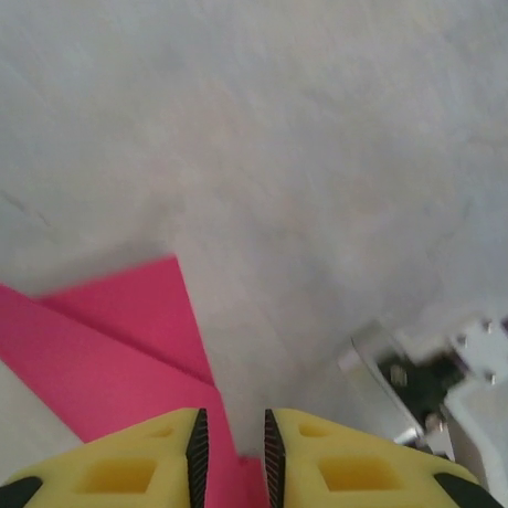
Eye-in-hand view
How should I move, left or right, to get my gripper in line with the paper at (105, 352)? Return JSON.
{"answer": "left"}
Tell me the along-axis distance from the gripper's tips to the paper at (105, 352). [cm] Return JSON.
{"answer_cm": 6.8}
